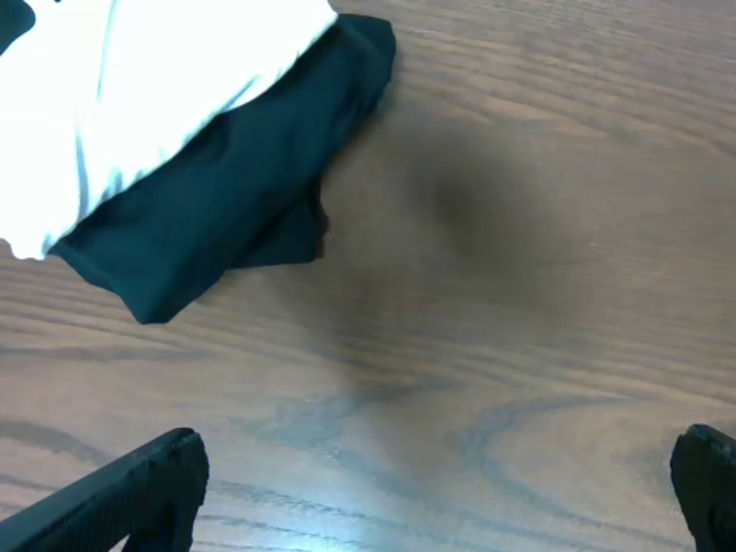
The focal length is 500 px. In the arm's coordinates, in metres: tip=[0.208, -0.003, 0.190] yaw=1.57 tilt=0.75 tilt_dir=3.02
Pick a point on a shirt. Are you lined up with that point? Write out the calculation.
Shirt: pixel (149, 77)
Spot straight below the gripper: (402, 435)
Gap right in the picture ~ -0.109 m
Gap up in the picture ~ 0.138 m
Picture right, in the arm's axes = (cos(yaw), sin(yaw)) = (cos(1.57), sin(1.57)) = (0.001, 1.000)
Picture up, in the arm's axes = (-sin(yaw), cos(yaw)) = (-1.000, 0.001)
Move = gap right * picture right + gap up * picture up = -0.109 * (0.001, 1.000) + 0.138 * (-1.000, 0.001) = (-0.138, -0.109) m
New position = tip + move = (0.208, -0.003) + (-0.138, -0.109) = (0.070, -0.112) m
Distance to move = sqrt((-0.138)**2 + (-0.109)**2) = 0.176 m
Lined up (within 0.02 m)? 0.176 >= 0.02, so no
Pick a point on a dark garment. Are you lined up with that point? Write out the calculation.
Dark garment: pixel (241, 201)
Spot straight below the gripper: (402, 435)
Gap right in the picture ~ -0.083 m
Gap up in the picture ~ 0.108 m
Picture right, in the arm's axes = (cos(yaw), sin(yaw)) = (cos(1.57), sin(1.57)) = (0.001, 1.000)
Picture up, in the arm's axes = (-sin(yaw), cos(yaw)) = (-1.000, 0.001)
Move = gap right * picture right + gap up * picture up = -0.083 * (0.001, 1.000) + 0.108 * (-1.000, 0.001) = (-0.108, -0.083) m
New position = tip + move = (0.208, -0.003) + (-0.108, -0.083) = (0.100, -0.086) m
Distance to move = sqrt((-0.108)**2 + (-0.083)**2) = 0.136 m
Lined up (within 0.02 m)? 0.136 >= 0.02, so no
